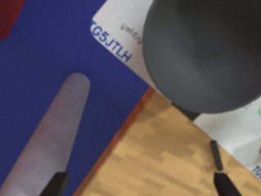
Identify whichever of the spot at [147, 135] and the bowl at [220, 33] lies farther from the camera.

spot at [147, 135]

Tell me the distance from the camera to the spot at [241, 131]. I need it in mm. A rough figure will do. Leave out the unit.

301

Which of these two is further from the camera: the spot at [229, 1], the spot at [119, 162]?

spot at [119, 162]

